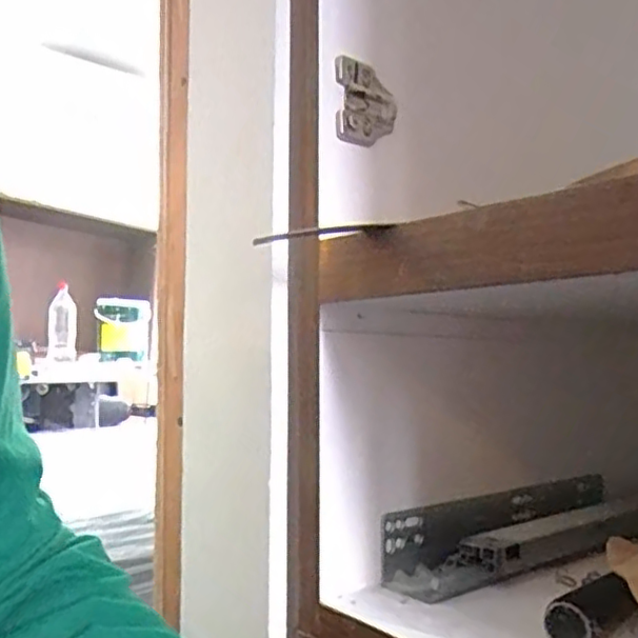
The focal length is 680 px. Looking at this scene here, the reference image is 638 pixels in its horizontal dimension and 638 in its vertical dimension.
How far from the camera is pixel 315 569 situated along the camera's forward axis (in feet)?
1.333

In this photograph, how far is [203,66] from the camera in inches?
19.99

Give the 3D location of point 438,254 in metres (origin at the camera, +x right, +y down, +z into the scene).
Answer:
(0.060, -0.032, 0.343)

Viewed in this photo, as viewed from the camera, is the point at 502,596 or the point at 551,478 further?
the point at 551,478

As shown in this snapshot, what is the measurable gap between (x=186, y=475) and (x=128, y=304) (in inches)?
73.01

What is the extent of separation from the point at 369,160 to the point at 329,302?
11.5 cm

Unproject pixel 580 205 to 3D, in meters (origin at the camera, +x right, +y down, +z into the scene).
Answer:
(0.107, -0.046, 0.281)

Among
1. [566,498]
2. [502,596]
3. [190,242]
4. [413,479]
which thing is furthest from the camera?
[566,498]

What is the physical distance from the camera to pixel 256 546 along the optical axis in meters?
0.490

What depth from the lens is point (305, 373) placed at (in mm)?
420

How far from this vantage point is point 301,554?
413 millimetres

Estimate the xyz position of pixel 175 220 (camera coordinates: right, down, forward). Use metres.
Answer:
(-0.113, -0.077, 0.538)

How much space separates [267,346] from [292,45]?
0.629 ft

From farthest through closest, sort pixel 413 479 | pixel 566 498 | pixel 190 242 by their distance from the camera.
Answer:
1. pixel 566 498
2. pixel 190 242
3. pixel 413 479

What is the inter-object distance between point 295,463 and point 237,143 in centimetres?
22.1

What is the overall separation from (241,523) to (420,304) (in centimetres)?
20.4

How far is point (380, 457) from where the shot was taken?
0.446 metres

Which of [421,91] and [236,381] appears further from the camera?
[421,91]

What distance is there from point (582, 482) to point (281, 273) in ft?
1.099

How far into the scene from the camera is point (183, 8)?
0.534 m

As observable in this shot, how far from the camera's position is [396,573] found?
0.441 metres

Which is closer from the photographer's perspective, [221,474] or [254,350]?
[254,350]

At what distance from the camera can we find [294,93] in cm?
43.3
